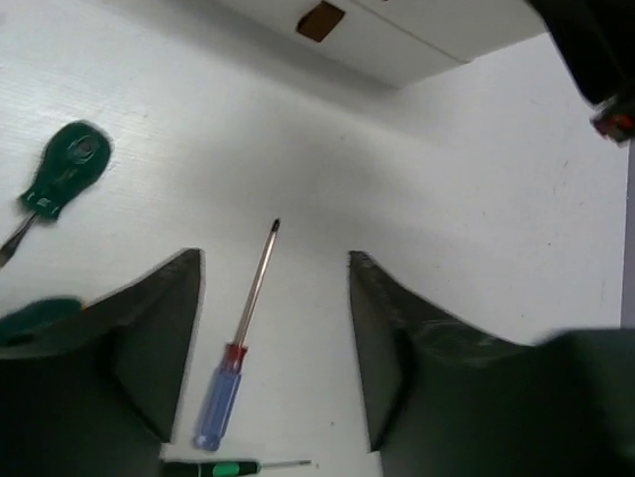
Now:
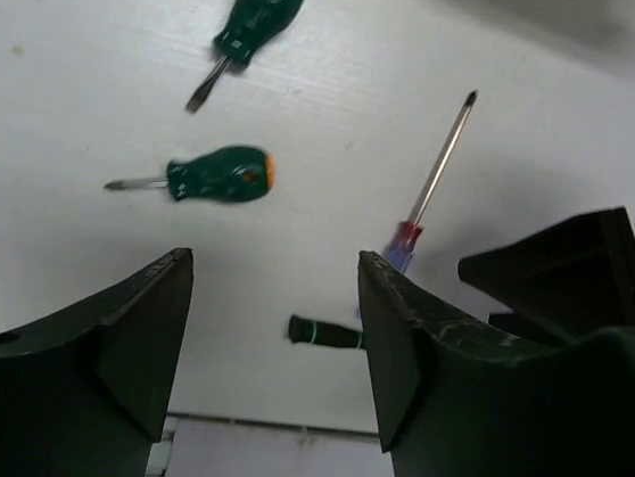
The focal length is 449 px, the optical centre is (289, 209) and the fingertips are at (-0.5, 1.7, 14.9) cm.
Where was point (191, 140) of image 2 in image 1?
out of view
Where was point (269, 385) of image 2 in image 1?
out of view
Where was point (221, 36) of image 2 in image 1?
[26, 195]
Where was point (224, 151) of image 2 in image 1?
[36, 306]
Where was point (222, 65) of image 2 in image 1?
[30, 220]
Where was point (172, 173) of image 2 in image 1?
out of view
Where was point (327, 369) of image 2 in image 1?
out of view
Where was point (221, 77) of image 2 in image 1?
[29, 231]
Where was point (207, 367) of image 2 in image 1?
out of view
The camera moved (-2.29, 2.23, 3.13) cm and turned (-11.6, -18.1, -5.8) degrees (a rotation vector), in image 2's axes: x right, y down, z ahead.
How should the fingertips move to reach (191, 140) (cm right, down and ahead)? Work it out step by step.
Match in image 1: out of view, so can't triangulate
Depth ≈ 27.2 cm
Right of the camera = (x - centre x) · depth / focal length = (191 - 289) · 27.2 / 449 = -5.9 cm
Down from the camera = (y - centre y) · depth / focal length = (140 - 209) · 27.2 / 449 = -4.2 cm
Offset = (right, down, depth) - fingertips = (-5.9, -4.2, 27.2) - (-0.5, 1.7, 14.9) = (-5.4, -5.9, 12.3) cm
Would closing now pinch that exact spot? no
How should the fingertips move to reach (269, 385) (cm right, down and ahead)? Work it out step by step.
Match in image 1: out of view, so can't triangulate
Depth ≈ 31.4 cm
Right of the camera = (x - centre x) · depth / focal length = (269 - 289) · 31.4 / 449 = -1.4 cm
Down from the camera = (y - centre y) · depth / focal length = (385 - 209) · 31.4 / 449 = 12.3 cm
Offset = (right, down, depth) - fingertips = (-1.4, 12.3, 31.4) - (-0.5, 1.7, 14.9) = (-0.9, 10.6, 16.5) cm
Would closing now pinch that exact spot? no
